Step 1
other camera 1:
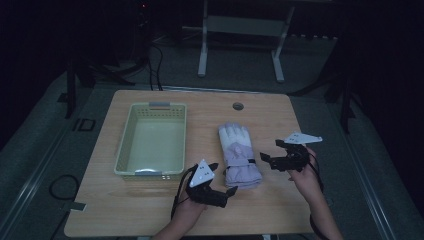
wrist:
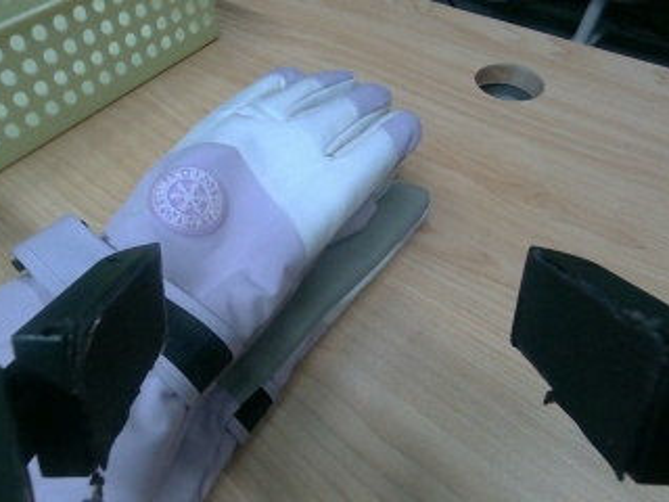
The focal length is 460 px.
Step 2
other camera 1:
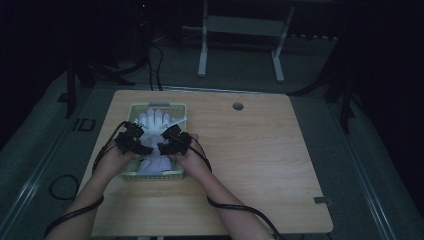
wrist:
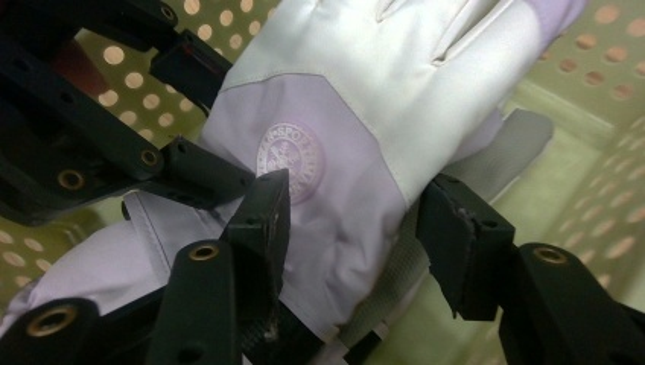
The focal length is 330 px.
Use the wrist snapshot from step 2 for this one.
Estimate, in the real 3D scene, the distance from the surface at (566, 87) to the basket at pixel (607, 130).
34 millimetres
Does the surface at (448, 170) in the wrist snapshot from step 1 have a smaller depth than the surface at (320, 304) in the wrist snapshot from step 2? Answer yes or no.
no
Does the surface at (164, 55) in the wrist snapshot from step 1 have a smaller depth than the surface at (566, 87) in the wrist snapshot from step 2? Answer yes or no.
no
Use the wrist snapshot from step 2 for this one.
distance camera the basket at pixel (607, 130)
191 millimetres
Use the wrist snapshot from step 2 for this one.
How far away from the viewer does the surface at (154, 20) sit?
121 millimetres
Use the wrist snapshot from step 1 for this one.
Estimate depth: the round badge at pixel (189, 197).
173 millimetres
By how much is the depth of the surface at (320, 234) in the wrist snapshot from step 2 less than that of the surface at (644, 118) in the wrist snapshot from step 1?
236 millimetres
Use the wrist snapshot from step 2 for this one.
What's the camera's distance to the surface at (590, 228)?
130 millimetres
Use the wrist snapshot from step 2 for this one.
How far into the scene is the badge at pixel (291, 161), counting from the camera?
99 millimetres
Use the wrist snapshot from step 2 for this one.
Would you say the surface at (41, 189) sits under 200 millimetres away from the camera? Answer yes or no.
yes
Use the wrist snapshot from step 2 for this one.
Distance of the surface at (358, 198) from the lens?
91 millimetres
